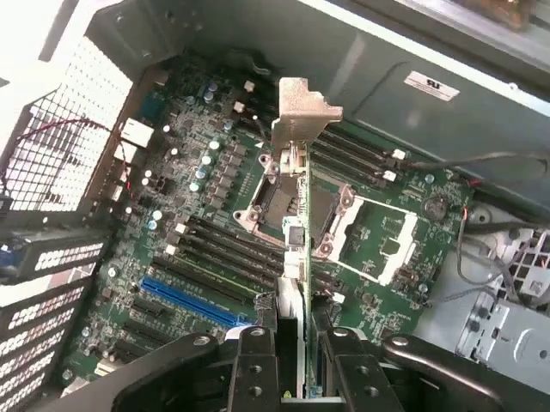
(1) Relative to pixel column 236, row 22, how far back does the processor socket at column 320, row 211 sit in cm?
Solution: Approximately 7.2 centimeters.
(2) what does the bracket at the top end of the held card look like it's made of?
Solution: it looks like it's made of bare, silvery metal.
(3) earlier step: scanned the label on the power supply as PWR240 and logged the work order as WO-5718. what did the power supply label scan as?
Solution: it scanned as PWR240.
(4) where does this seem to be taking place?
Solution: it's inside an open computer case, looking down at the circuit board.
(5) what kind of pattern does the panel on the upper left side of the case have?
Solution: it has a mesh-like grid of small holes.
